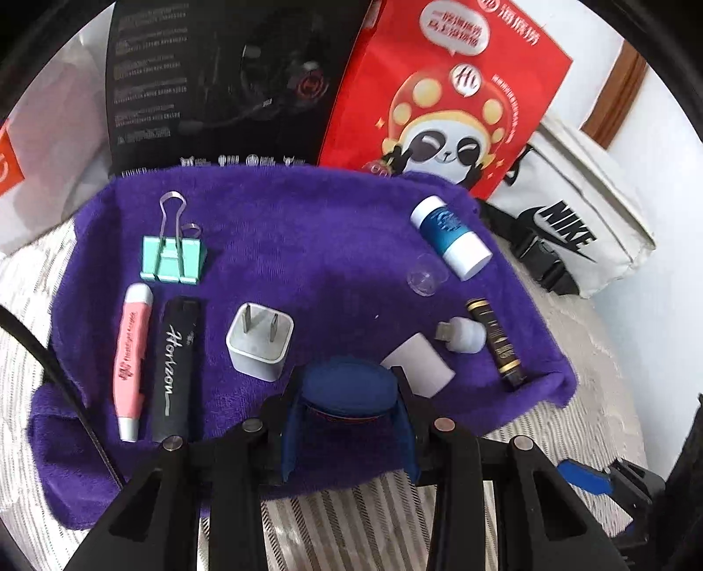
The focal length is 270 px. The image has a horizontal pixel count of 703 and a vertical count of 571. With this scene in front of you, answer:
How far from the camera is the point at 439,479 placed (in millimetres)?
64

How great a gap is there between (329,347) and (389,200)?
0.147 metres

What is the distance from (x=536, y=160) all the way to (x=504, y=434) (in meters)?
0.323

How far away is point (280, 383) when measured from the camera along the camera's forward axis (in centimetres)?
13.3

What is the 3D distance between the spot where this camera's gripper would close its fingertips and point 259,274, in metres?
0.086

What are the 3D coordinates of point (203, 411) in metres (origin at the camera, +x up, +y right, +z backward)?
(-0.052, -0.071, -0.112)

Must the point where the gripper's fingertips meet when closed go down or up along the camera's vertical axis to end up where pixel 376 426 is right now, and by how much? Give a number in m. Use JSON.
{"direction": "down", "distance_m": 0.030}

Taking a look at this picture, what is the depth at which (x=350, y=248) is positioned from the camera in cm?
20.3

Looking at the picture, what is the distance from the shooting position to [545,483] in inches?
1.86

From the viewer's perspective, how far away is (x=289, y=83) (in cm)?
16.1

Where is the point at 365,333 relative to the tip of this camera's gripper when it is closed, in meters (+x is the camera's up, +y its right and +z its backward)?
(0.018, 0.011, -0.035)

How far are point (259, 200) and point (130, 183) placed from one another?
109 millimetres

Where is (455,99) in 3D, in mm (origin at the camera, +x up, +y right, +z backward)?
(191, 101, -183)

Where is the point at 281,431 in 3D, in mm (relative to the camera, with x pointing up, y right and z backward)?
(-39, -21, -76)

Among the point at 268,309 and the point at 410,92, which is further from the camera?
the point at 410,92

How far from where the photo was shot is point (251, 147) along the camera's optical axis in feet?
0.665

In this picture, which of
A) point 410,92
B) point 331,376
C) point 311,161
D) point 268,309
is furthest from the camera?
point 311,161

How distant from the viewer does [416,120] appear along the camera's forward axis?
0.651 feet

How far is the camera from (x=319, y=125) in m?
0.203

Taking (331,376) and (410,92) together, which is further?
(410,92)

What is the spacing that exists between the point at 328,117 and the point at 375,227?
112 millimetres

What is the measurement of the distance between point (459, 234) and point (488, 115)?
5.74 inches

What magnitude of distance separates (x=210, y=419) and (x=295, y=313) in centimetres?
7.8

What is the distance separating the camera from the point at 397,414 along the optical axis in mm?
95

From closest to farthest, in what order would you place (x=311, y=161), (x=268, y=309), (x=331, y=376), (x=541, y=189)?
(x=331, y=376) < (x=268, y=309) < (x=311, y=161) < (x=541, y=189)

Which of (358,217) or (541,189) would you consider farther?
(541,189)

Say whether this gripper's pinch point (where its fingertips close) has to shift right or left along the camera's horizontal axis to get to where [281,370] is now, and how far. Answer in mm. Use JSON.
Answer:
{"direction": "left", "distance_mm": 34}
